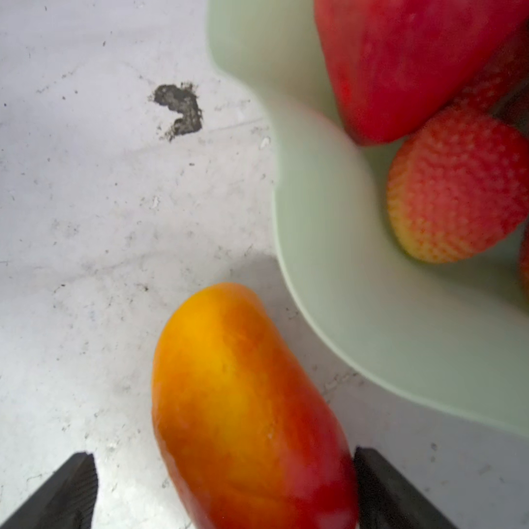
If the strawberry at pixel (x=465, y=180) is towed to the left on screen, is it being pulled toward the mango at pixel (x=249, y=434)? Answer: Yes.
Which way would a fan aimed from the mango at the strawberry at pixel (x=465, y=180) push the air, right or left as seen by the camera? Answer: Right.
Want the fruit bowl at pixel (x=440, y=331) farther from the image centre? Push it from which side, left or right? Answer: Left.
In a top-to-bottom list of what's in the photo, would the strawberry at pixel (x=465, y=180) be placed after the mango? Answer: No.
